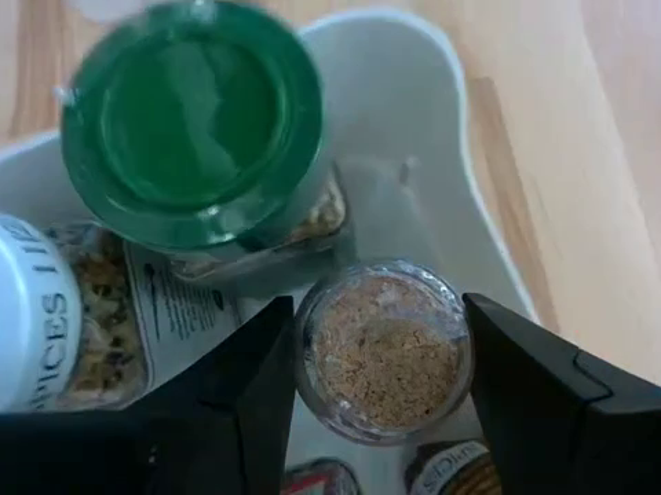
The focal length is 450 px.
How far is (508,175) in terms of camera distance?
0.582 ft

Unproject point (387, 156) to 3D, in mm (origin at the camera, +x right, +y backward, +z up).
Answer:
(23, -175, 36)

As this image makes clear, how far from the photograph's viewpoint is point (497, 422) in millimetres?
85

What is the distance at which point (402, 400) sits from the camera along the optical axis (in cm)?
8.8

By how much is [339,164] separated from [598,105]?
0.110m

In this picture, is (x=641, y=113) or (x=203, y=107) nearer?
(x=203, y=107)

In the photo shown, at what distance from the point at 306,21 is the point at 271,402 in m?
0.172

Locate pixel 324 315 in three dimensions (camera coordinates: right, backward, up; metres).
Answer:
(-0.001, -0.090, -0.014)

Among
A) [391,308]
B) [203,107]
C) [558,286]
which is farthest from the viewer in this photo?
[558,286]

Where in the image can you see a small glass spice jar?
[380,349]

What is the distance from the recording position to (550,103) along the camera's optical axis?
0.592ft

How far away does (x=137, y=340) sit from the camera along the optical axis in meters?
0.095

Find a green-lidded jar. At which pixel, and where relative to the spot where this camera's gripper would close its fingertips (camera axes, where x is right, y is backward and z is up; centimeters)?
(189, 117), offset (-3.6, 3.9, 3.8)

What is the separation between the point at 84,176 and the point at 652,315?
192 millimetres

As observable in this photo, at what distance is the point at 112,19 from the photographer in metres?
0.197

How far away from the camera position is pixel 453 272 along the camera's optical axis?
0.163m

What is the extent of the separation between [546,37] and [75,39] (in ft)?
0.668

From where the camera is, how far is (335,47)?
112mm

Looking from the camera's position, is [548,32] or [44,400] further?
[548,32]
